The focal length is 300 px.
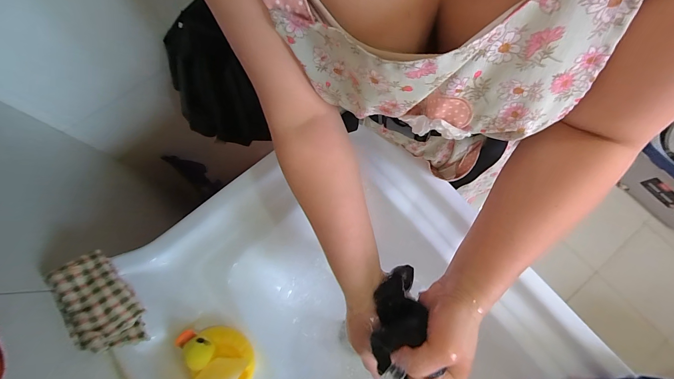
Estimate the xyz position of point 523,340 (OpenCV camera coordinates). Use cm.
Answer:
(27.0, 21.8, 42.8)

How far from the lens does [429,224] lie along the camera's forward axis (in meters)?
0.45

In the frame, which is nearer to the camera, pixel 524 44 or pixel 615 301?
pixel 524 44

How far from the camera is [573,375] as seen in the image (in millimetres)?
383

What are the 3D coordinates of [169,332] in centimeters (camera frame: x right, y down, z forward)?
(-22.3, 19.0, 39.2)

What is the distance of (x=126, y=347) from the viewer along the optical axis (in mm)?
362

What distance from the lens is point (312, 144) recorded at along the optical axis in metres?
0.31

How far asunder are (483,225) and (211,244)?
0.38 metres

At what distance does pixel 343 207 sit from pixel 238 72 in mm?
382

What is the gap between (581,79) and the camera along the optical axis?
19.5cm

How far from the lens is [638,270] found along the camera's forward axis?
1321mm

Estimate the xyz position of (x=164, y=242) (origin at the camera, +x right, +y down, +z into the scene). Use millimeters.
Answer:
(-255, 79, 436)

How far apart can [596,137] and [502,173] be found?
83 millimetres

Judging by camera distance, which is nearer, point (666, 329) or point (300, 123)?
point (300, 123)

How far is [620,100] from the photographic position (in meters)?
0.21

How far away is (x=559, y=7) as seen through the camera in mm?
160

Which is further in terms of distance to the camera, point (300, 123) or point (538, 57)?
point (300, 123)

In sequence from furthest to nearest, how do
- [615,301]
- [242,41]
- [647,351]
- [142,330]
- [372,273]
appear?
[615,301]
[647,351]
[142,330]
[372,273]
[242,41]

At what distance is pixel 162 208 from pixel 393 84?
92.9 centimetres

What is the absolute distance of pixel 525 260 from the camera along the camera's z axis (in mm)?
269

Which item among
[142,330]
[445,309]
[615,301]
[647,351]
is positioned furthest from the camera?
[615,301]

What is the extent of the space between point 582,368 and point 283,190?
46.6cm

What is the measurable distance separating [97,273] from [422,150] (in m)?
0.45
